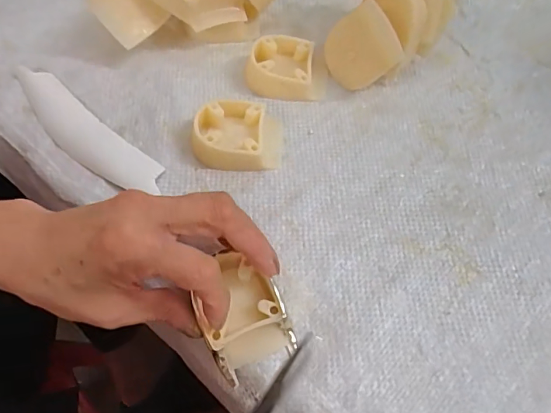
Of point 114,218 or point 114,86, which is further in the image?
point 114,86

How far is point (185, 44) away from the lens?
0.354 m

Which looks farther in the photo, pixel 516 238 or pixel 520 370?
pixel 516 238

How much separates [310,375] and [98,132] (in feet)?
0.714

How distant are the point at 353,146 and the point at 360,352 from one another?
142mm

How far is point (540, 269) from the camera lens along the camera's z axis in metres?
0.269

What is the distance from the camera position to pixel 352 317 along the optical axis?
0.827ft

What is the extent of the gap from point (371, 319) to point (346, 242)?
0.168ft

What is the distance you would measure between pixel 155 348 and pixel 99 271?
500 millimetres

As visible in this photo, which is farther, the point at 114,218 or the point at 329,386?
the point at 329,386

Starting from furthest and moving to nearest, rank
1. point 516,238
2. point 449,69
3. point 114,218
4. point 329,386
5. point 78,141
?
point 449,69 → point 78,141 → point 516,238 → point 329,386 → point 114,218

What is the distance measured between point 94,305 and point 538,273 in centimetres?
25.8

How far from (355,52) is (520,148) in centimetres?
14.0

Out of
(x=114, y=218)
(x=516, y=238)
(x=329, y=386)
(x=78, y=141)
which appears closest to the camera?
(x=114, y=218)

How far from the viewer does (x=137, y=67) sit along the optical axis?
342mm

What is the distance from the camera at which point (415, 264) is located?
10.60 inches

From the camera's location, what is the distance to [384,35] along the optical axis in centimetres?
30.2

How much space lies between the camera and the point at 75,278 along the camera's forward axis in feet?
0.670

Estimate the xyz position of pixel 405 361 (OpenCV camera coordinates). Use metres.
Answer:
(0.073, 0.087, 0.241)

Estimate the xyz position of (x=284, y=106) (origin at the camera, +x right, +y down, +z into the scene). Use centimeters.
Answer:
(0.7, -7.6, 33.0)

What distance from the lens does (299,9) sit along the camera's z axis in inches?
15.13

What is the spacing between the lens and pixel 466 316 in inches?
10.02

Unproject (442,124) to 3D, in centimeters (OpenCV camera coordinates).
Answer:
(12.5, -6.2, 32.2)
